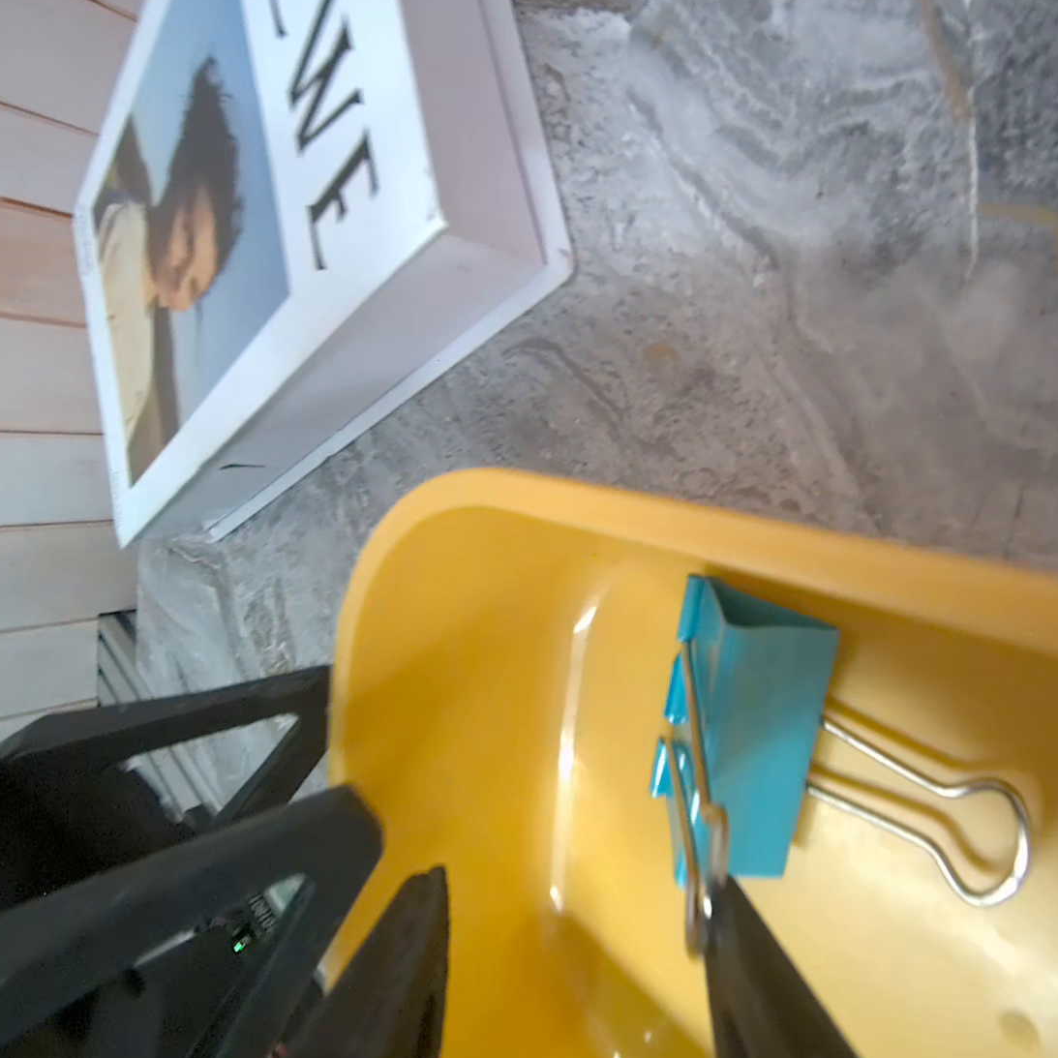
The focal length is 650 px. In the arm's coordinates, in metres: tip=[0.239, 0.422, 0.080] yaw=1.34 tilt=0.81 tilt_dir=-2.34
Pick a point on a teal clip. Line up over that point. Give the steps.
Teal clip: at (765, 727)
Going straight down, the gripper lands at: (711, 812)
Error right in the picture ≈ 0.008 m
Error up in the picture ≈ 0.017 m
Picture right, in the arm's axes = (cos(yaw), sin(yaw)) = (cos(1.34), sin(1.34)) = (0.229, 0.973)
Picture up, in the arm's axes = (-sin(yaw), cos(yaw)) = (-0.973, 0.229)
Move = error right × picture right + error up × picture up = 0.008 × (0.229, 0.973) + 0.017 × (-0.973, 0.229) = (-0.015, 0.012) m
Target = tip + move = (0.239, 0.422) + (-0.015, 0.012) = (0.224, 0.434) m
Length of the move = √((-0.015)² + 0.012²) = 0.019 m
Lined up to begin with (within 0.02 m)? 0.019 < 0.02, so yes
